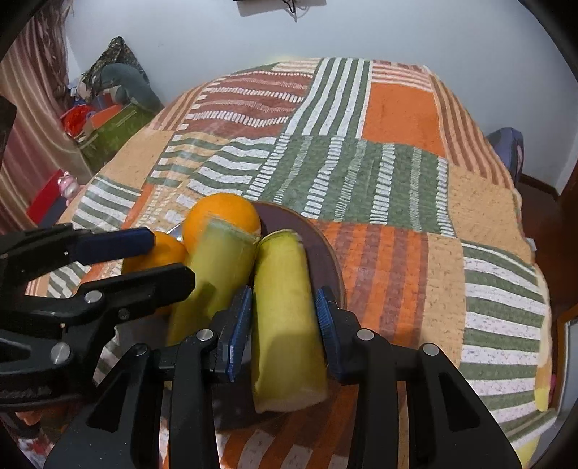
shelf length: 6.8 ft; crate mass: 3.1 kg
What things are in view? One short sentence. There are black gripper fingers, pale green-yellow objects, round orange objects, a dark plate, a striped cloth and a curtain.
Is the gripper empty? No, a pale green-yellow object is between its fingers.
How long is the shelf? 6.8 ft
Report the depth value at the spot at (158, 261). ~13.7 centimetres.
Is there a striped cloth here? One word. Yes
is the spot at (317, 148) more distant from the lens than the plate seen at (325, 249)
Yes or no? Yes.
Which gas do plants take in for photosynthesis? Carbon dioxide
